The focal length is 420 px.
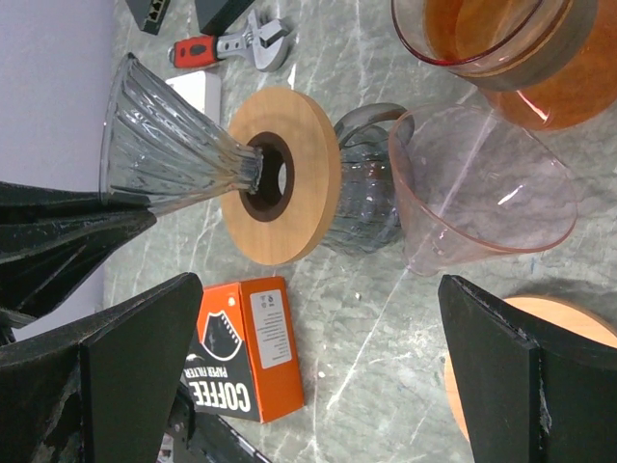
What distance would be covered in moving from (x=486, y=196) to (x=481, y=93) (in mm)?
70

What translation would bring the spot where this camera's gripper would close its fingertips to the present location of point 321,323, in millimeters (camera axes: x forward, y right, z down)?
(257, 9, 71)

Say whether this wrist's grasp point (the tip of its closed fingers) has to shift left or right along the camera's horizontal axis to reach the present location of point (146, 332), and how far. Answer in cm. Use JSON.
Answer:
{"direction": "left", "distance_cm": 4.6}

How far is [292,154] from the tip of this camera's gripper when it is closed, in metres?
0.137

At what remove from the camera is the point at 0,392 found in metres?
0.064

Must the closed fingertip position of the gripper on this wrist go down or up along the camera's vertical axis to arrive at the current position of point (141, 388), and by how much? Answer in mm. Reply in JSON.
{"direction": "down", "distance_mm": 21}

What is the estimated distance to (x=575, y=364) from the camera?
0.064m

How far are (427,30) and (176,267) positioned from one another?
1.669ft

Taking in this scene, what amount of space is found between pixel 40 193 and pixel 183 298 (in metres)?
0.120

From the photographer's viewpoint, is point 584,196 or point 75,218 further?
point 584,196

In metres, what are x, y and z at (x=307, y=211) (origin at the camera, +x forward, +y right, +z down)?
(0.260, -0.001, -0.012)

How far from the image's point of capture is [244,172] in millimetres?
273

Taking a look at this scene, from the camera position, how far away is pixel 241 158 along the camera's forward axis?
270 mm

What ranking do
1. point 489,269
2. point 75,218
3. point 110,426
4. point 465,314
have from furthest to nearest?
point 489,269 → point 75,218 → point 465,314 → point 110,426

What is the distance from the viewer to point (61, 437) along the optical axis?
7.7 cm

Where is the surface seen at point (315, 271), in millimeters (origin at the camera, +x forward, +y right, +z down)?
(410, 8, 39)

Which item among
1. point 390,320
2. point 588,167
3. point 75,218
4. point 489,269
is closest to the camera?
point 75,218

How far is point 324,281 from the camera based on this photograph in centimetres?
40.1

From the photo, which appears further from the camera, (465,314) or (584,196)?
(584,196)

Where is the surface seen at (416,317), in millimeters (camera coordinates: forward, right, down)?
(329, 87, 69)

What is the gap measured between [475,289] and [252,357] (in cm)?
31.5

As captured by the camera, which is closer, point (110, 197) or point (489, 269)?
point (110, 197)

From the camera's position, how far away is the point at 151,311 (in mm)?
113

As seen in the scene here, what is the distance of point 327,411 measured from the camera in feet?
1.334

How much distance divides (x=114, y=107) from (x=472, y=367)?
21.4cm

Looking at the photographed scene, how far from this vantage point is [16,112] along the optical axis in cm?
71.0
